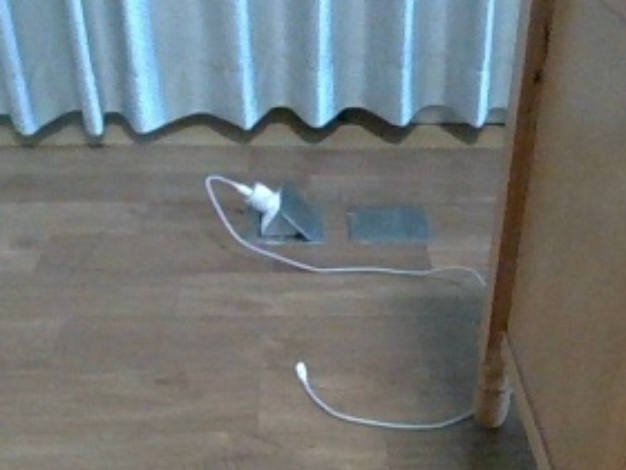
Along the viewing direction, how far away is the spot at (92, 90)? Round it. About 1.6 m from the camera.
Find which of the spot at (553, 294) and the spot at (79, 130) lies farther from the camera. That would be the spot at (79, 130).
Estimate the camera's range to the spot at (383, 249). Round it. The camera is 1.3 m from the spot at (383, 249).
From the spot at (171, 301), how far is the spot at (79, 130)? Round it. Looks like 0.6 m.
